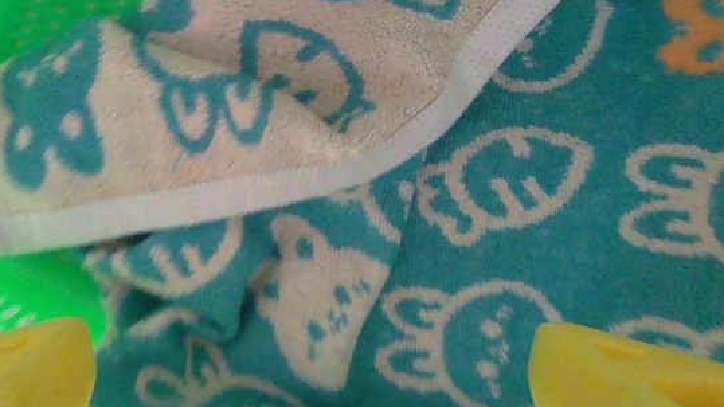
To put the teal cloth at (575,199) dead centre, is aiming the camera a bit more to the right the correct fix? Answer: yes
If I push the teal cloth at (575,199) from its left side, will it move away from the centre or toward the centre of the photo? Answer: away from the centre
